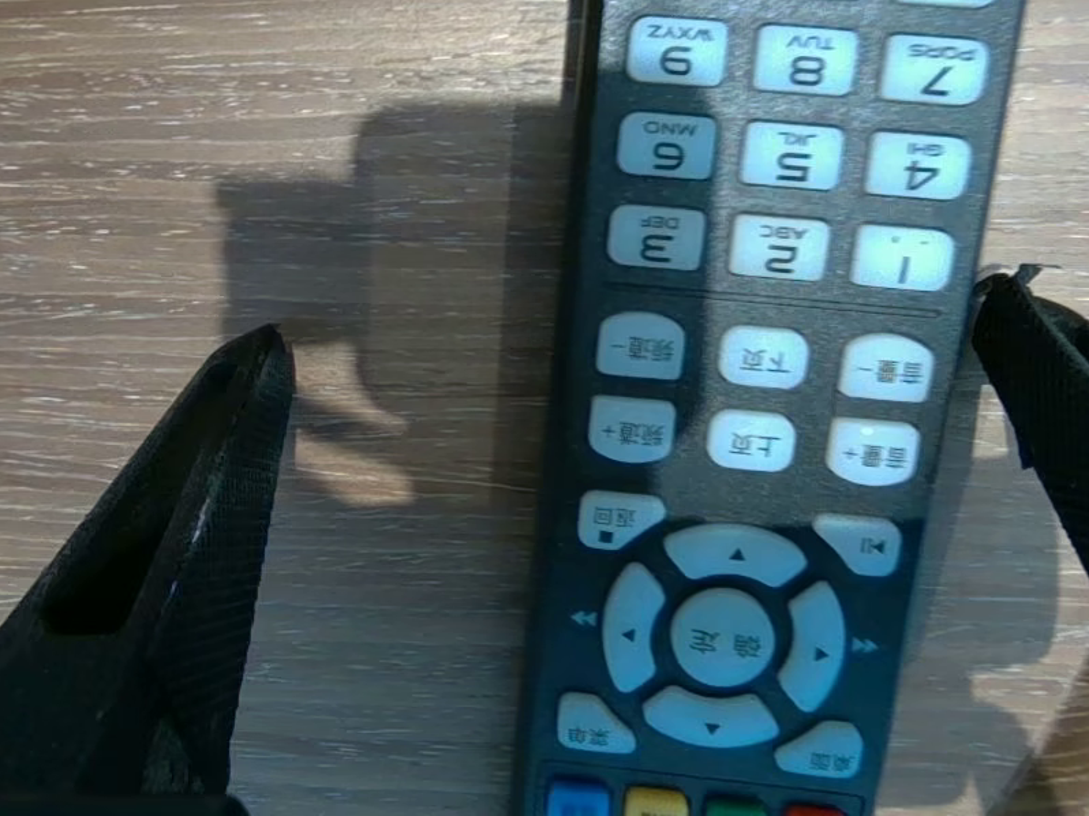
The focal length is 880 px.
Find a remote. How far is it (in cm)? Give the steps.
Location: (803, 8)
Endpoints: (559, 304), (964, 341)
Size in the image = √((964 - 559)² + (341 - 304)²) = 407 px
Actual size ≈ 5.0 cm
Depth = focal length · actual size / size in the image = 880 · 5.0 / 407 = 10.8 cm
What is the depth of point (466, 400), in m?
0.128
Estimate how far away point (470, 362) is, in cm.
12.7
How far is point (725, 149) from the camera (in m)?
0.105
